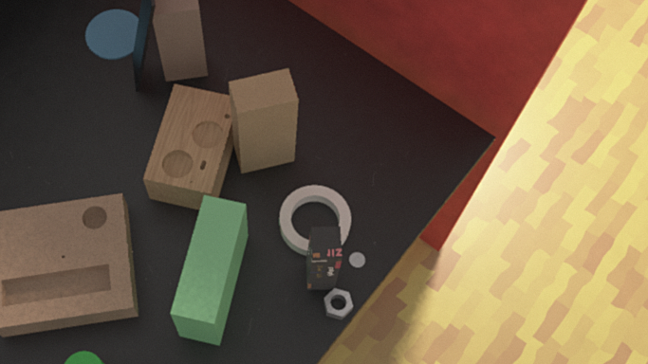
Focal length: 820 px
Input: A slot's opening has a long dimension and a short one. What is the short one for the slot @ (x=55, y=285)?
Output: 4.1 centimetres
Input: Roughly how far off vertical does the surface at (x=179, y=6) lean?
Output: 89°
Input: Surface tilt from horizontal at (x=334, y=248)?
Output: 0°
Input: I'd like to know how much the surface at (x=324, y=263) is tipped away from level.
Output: 90°
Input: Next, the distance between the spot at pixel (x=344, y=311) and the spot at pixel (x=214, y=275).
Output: 21.7 centimetres
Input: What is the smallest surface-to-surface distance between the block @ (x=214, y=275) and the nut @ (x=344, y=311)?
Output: 13.6 centimetres
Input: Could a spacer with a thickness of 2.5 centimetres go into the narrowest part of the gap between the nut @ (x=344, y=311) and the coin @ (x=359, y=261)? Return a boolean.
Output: true
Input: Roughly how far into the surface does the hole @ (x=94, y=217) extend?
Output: 2.4 centimetres
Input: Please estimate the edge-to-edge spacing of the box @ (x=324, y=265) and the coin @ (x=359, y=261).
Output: 2.6 centimetres
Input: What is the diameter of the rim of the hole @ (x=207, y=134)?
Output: 4.8 centimetres
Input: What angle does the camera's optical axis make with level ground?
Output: 66°
